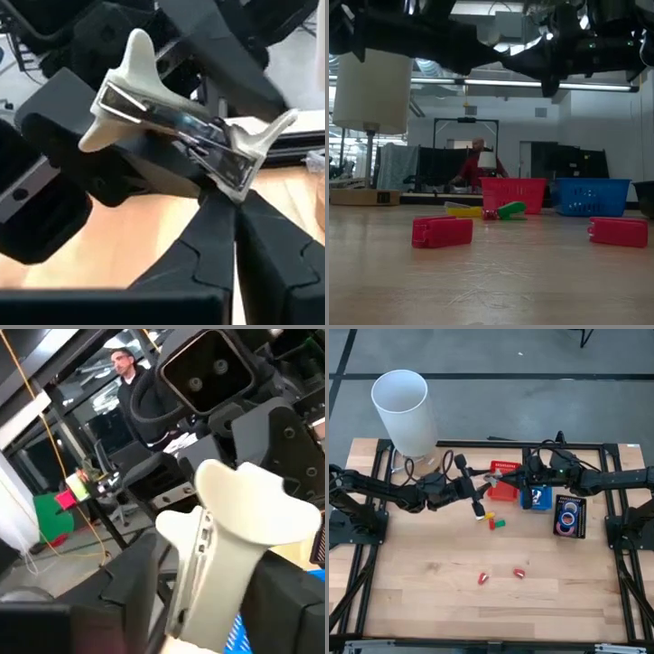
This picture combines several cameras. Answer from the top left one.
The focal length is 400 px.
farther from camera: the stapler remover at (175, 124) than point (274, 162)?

No.

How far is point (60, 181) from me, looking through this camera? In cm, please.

Depth: 18.2 centimetres.

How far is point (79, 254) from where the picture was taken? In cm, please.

Roughly 47.6 centimetres.

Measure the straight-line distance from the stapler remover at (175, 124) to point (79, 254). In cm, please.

Looks like 39.1 centimetres.

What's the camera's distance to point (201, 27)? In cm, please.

Roughly 14.4 centimetres.

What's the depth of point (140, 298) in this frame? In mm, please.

The depth is 34 millimetres.

